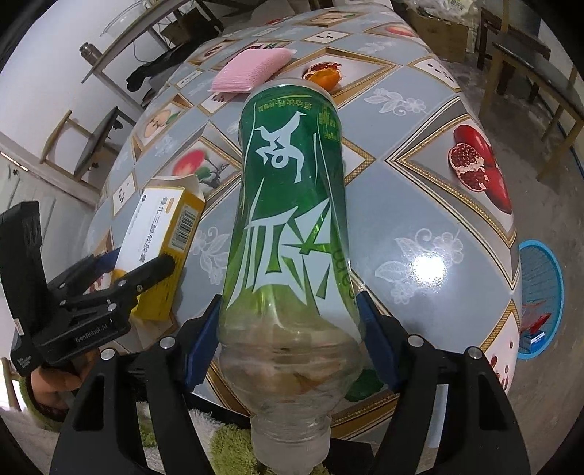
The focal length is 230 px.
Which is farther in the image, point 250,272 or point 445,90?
point 445,90

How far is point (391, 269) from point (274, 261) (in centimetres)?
7.8

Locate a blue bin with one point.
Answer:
[540, 299]

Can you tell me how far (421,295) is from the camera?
0.375 ft

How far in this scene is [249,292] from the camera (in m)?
0.088

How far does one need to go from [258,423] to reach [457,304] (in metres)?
0.125

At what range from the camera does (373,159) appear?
15.4 centimetres

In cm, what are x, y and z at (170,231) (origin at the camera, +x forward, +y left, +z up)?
(16.4, 9.6, 0.8)

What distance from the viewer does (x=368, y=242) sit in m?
0.138

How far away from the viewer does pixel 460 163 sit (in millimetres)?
125

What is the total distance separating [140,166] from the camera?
279 millimetres

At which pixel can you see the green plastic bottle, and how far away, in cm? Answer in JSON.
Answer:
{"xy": [292, 219], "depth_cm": 9.8}

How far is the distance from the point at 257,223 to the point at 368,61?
259mm

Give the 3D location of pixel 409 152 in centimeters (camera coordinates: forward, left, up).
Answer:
(14.4, -9.2, 6.8)

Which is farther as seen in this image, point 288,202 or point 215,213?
point 215,213

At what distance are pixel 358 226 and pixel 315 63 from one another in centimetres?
23.7

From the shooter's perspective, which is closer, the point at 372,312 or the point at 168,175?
the point at 372,312

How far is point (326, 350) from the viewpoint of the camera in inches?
2.95

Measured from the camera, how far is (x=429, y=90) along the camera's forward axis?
0.154 meters
